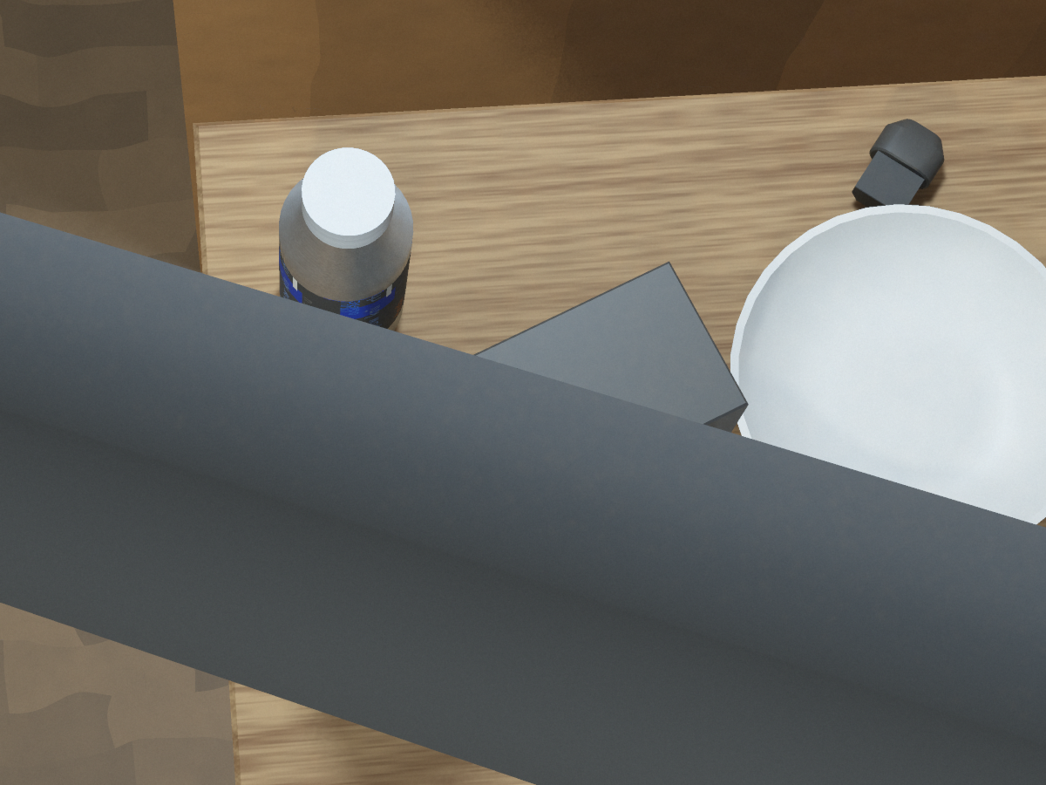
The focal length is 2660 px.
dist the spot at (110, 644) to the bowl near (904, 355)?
88.0 centimetres
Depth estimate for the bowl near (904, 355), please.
97.2 centimetres
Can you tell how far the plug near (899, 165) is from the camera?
98.2 centimetres
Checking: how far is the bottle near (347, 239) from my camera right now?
85.5 centimetres
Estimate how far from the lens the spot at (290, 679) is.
47.8 centimetres
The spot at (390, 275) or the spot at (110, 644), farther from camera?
the spot at (110, 644)
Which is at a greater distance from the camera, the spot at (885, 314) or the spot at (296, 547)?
the spot at (885, 314)
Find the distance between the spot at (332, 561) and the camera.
46.2 centimetres
